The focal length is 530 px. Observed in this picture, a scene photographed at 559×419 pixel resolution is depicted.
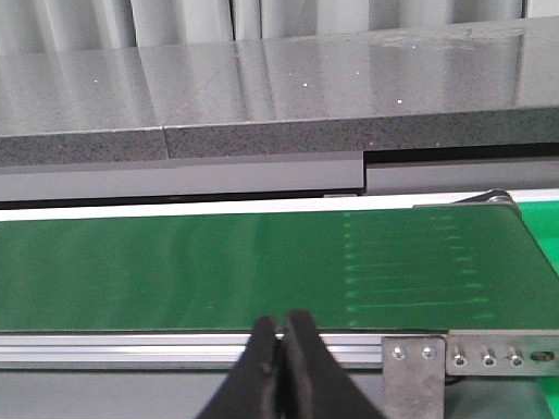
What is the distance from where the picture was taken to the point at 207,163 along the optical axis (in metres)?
0.62

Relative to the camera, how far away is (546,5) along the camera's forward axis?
1.07 metres

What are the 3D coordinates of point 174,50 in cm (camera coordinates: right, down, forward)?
(-21.6, -32.7, 110.5)

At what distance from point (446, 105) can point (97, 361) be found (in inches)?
17.23

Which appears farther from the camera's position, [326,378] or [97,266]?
[97,266]

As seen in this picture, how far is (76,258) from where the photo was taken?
0.40m

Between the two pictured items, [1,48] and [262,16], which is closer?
[262,16]

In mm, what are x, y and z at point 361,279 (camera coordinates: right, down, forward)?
(53, 45, 344)

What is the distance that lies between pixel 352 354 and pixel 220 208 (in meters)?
0.35

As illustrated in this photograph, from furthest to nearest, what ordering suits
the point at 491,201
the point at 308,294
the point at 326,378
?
the point at 491,201, the point at 308,294, the point at 326,378

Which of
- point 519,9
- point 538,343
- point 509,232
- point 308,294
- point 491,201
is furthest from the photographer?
point 519,9

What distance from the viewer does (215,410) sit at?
0.08 metres

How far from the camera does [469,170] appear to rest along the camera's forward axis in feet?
1.96

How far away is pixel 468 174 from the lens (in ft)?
1.97

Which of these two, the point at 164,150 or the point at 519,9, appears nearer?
the point at 164,150

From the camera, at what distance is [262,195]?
64.0 cm

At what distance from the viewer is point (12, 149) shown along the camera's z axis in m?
0.63

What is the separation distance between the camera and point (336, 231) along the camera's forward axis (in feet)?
1.32

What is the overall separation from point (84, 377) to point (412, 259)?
24.8cm

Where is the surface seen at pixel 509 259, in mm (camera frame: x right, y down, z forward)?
(149, 32, 350)

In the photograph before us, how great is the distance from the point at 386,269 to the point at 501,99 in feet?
1.07

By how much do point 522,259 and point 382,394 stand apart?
126 millimetres

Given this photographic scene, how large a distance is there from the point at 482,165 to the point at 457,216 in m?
0.21
